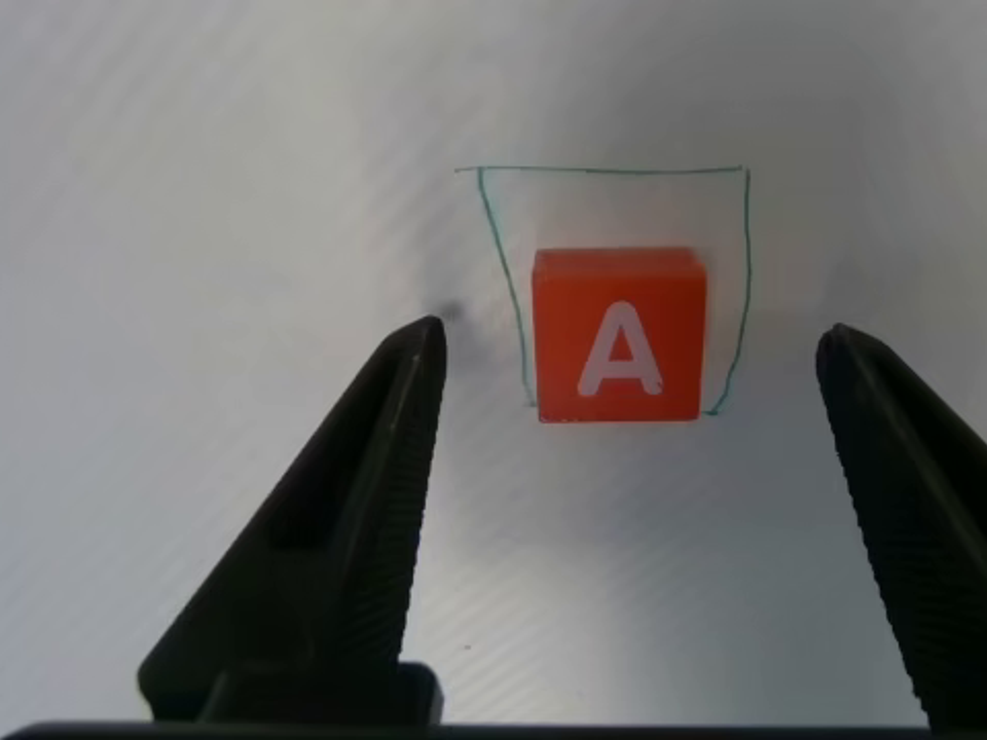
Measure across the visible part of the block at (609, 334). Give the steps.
True span ≈ 2.9 cm
Endpoints: (535, 334), (704, 334)
Span in the image = 704 - 535 = 169 px
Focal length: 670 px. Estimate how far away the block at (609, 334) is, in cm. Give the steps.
Distance = focal length * true span / span in the image = 670 * 2.9 / 169 = 11.5 cm
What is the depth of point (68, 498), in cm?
14.8
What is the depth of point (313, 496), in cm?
8.7
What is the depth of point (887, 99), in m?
0.113
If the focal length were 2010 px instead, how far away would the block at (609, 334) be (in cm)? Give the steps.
Distance = focal length * true span / span in the image = 2010 * 2.9 / 169 = 34.5 cm
